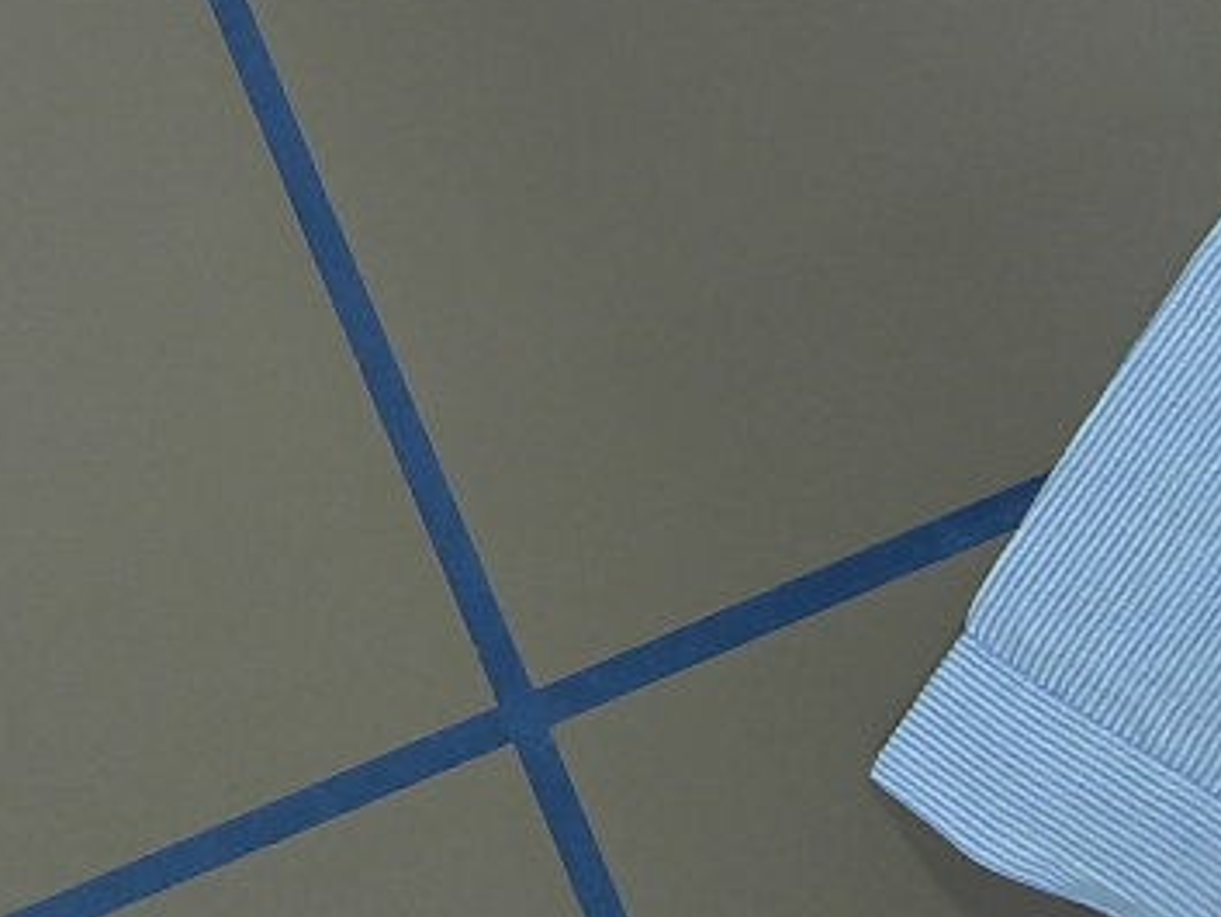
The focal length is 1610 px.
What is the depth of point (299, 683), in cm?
42.7
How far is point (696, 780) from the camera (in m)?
0.410
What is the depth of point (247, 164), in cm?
44.7
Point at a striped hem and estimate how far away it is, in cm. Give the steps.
Location: (1046, 797)
Edge pixels: (1089, 906), (1175, 776)
Apparent span = √((1175 - 1089)² + (906 - 776)²) = 156 px
Actual span ≈ 3.7 cm
Depth = focal length · actual span / apparent span = 1610 · 3.7 / 156 = 38.2 cm
